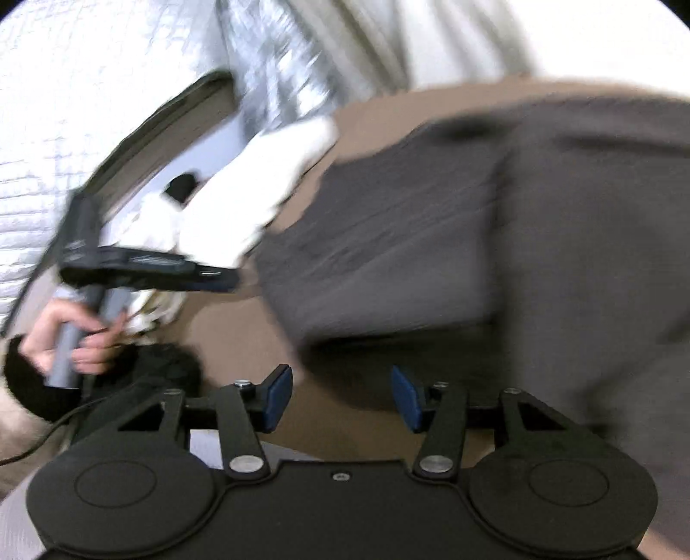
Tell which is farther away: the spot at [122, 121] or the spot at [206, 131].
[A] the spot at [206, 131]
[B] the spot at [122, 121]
[A]
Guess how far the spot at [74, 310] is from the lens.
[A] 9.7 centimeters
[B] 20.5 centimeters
[B]
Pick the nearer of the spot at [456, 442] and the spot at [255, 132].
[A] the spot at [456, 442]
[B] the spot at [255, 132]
[A]
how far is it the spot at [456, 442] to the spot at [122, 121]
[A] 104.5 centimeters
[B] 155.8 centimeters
[A]
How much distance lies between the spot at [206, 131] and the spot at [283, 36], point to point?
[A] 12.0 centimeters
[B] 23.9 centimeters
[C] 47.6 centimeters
[C]
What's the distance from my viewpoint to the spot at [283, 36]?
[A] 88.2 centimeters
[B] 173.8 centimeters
[A]
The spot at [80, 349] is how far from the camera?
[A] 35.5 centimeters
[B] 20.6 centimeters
[B]
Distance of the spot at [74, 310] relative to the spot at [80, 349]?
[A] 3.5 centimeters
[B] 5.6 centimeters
[A]
